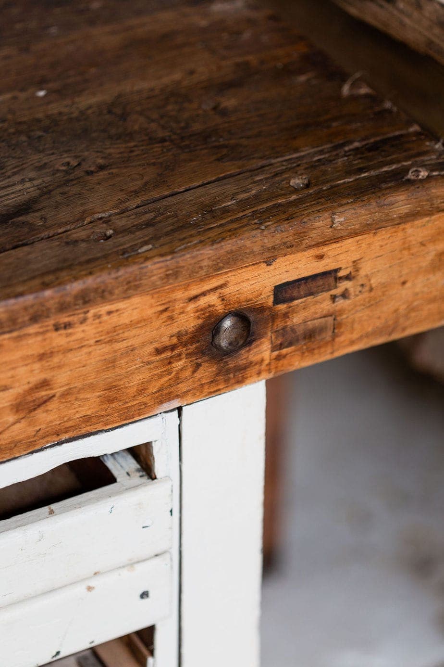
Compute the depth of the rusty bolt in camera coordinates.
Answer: It's about 64.0 centimetres away.
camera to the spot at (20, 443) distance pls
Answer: I'd say 61.1 centimetres.
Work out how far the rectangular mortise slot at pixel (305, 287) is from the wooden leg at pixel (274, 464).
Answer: Straight line: 88.1 centimetres.
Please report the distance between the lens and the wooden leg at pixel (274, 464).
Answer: Maybe 150.9 centimetres.
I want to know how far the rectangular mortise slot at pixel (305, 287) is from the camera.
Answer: It's about 64.8 centimetres away.
